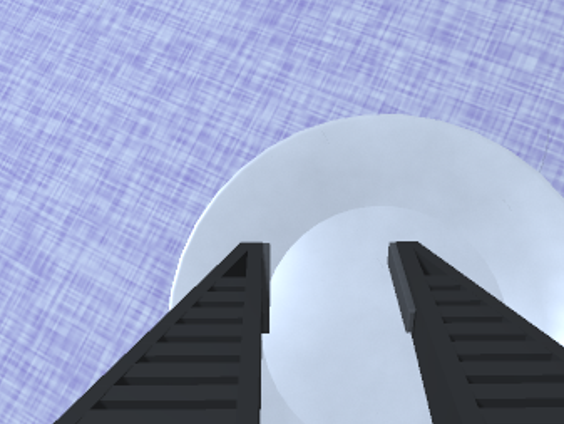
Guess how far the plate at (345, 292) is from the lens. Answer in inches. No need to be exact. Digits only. 16
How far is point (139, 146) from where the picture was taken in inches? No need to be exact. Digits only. 19
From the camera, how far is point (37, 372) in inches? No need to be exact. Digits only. 18
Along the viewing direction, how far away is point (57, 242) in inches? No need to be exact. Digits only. 18
